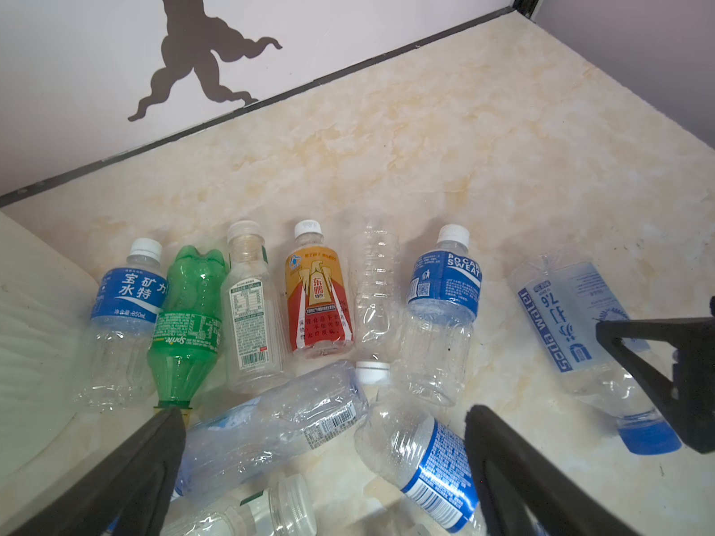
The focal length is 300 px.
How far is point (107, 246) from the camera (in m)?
0.385
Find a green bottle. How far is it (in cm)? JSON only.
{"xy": [186, 341], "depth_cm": 26.6}
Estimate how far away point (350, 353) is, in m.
0.310
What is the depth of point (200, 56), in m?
0.438
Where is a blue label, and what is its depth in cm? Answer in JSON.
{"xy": [132, 293], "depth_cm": 28.8}
